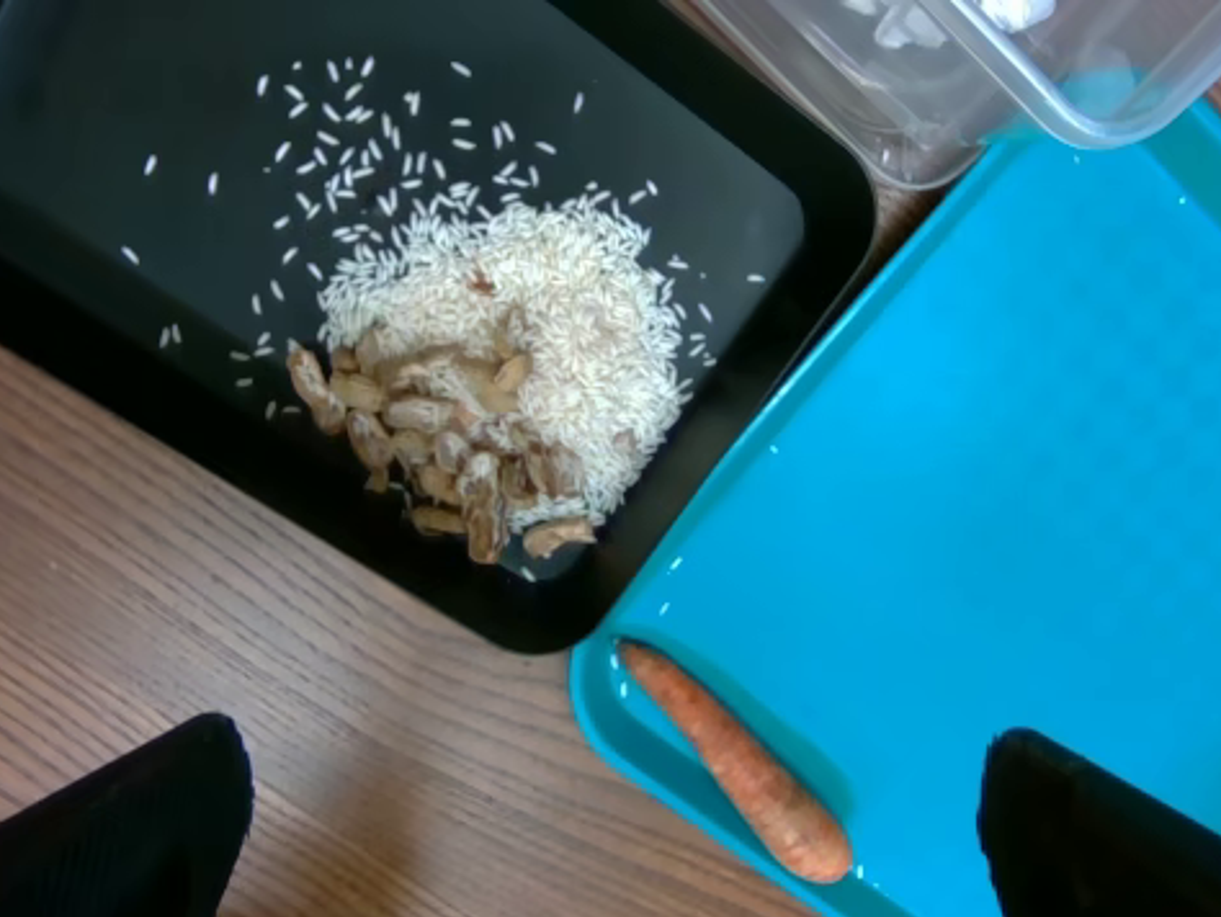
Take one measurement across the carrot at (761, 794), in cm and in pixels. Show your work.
True size: about 11.9 cm
Endpoints: (619, 652), (843, 876)
Size in pixels = sqrt((843 - 619)^2 + (876 - 652)^2) = 317 px
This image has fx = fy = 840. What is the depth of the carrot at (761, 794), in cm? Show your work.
Depth = focal length * true size / size in pixels = 840 * 11.9 / 317 = 31.5 cm
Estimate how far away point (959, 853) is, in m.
0.346
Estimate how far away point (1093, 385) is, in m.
0.303
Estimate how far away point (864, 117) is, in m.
0.274
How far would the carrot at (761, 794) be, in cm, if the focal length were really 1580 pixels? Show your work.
Depth = focal length * true size / size in pixels = 1580 * 11.9 / 317 = 59.3 cm
